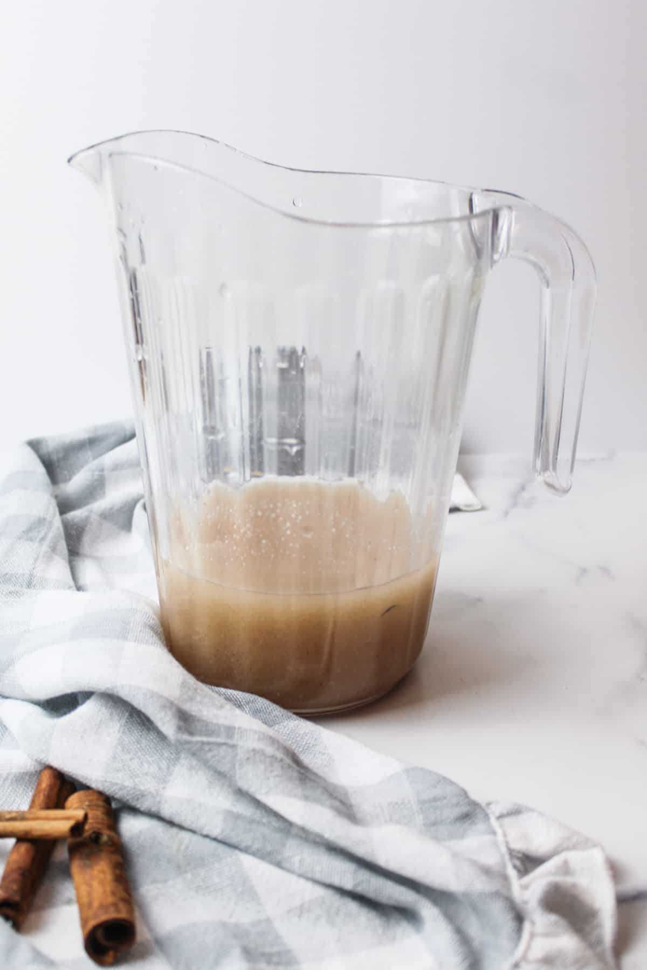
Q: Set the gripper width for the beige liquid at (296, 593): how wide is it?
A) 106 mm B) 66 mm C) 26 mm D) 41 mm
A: A) 106 mm
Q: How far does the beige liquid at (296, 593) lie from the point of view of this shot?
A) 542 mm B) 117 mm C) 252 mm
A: A) 542 mm
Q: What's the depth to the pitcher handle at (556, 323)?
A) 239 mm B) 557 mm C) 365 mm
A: B) 557 mm
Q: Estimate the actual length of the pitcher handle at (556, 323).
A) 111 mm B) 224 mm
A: A) 111 mm
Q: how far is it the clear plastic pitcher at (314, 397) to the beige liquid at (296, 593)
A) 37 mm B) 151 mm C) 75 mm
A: C) 75 mm
